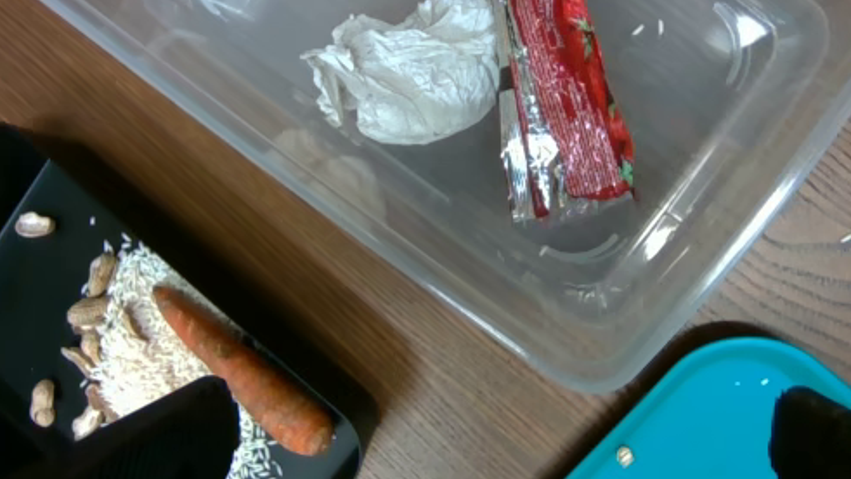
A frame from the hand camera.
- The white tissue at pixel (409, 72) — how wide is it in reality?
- 0.053 metres
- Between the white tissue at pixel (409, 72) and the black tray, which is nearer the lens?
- the white tissue
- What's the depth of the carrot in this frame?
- 0.288 metres
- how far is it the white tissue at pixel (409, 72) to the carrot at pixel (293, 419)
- 0.185 metres
